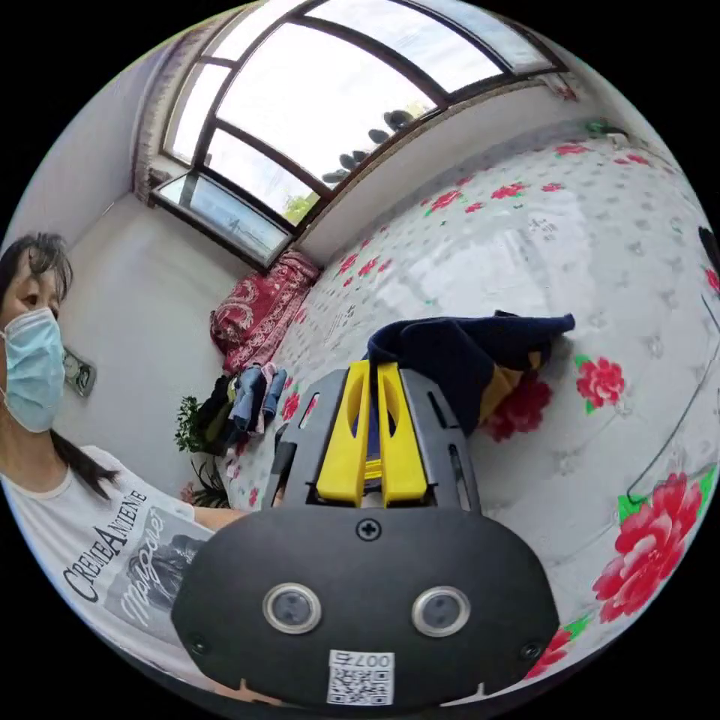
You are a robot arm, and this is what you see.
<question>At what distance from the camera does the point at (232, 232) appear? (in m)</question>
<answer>about 1.46 metres</answer>
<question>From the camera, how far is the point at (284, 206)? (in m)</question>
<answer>about 1.52 metres</answer>
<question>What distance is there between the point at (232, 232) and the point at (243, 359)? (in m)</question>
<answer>about 1.21 metres</answer>
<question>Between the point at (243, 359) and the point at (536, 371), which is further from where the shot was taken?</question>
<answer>the point at (243, 359)</answer>
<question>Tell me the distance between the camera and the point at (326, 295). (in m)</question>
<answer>about 1.23 metres</answer>
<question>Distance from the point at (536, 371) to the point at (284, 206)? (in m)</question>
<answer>about 2.18 metres</answer>
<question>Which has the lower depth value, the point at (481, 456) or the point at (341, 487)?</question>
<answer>the point at (341, 487)</answer>
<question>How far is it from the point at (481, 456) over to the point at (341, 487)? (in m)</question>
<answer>about 0.27 metres</answer>
